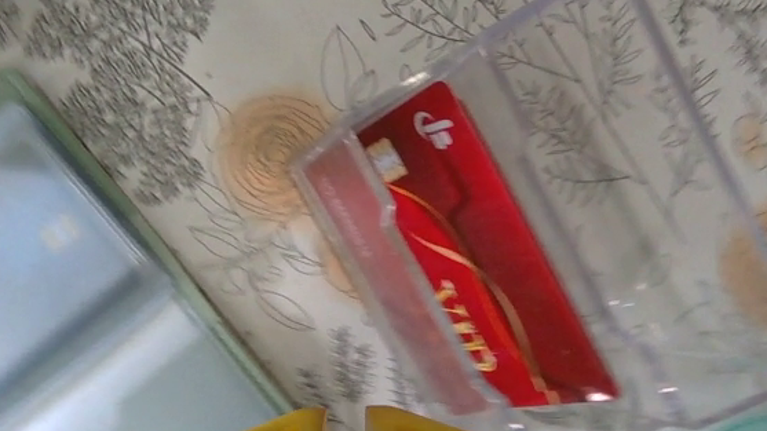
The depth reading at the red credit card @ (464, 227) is 5 inches.
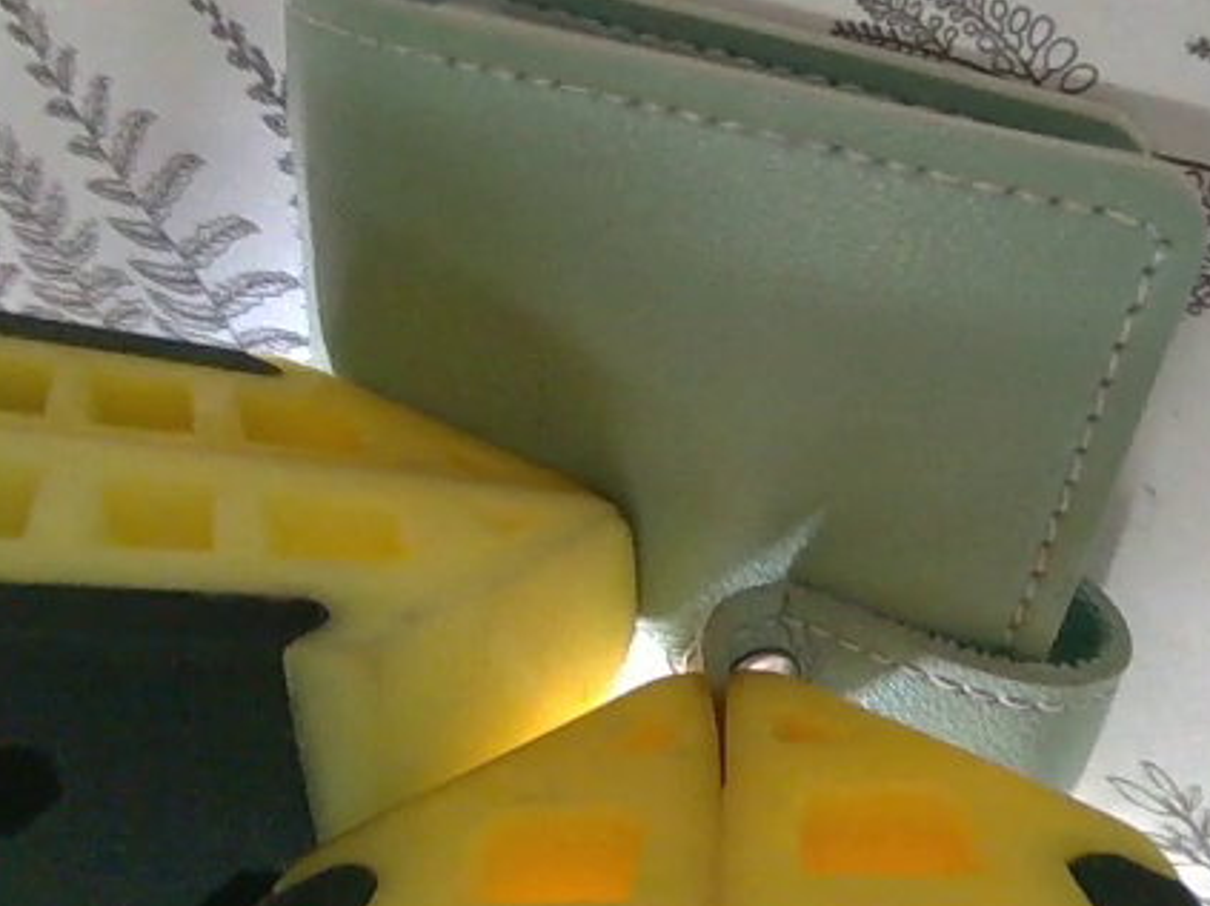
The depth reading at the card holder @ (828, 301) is 3 inches.
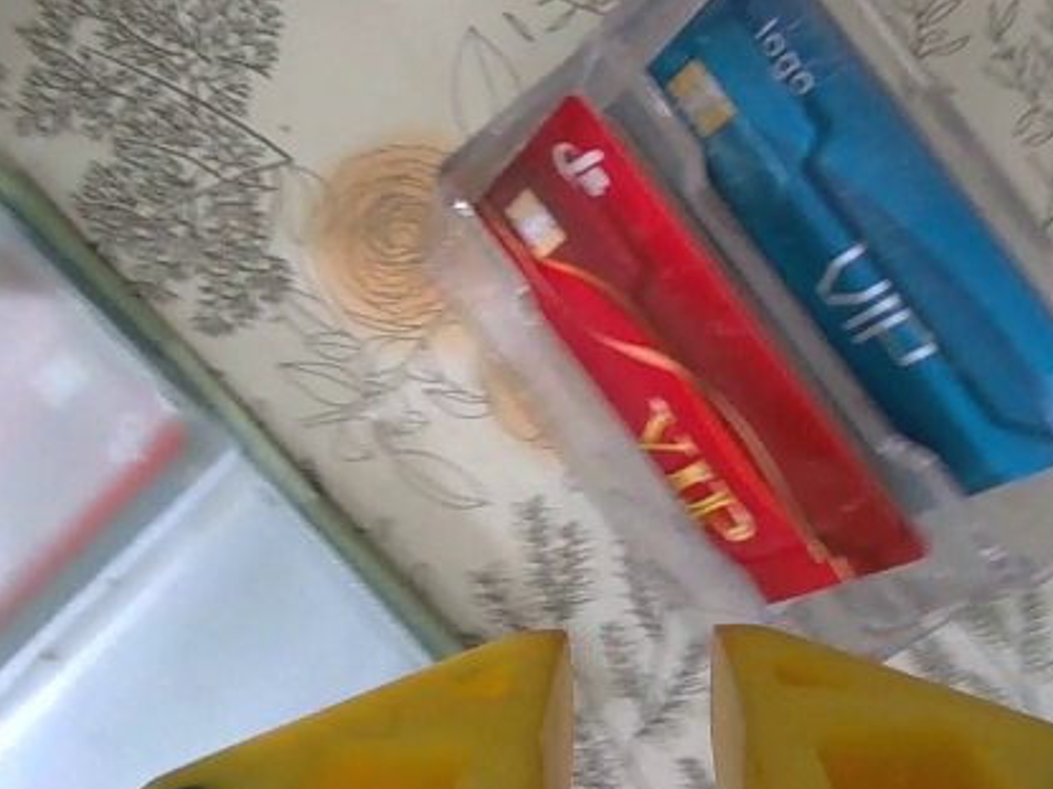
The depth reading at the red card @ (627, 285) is 6 inches.
